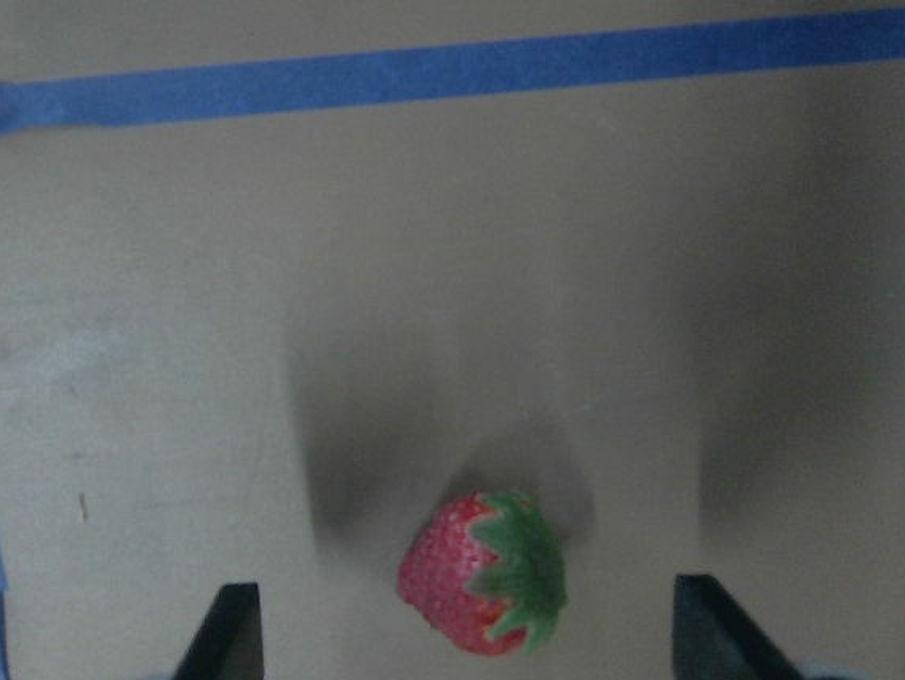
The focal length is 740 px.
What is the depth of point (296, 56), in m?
0.148
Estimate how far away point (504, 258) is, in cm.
15.8
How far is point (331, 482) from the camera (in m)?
0.167
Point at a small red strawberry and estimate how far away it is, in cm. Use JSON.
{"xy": [480, 573], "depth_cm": 14.4}
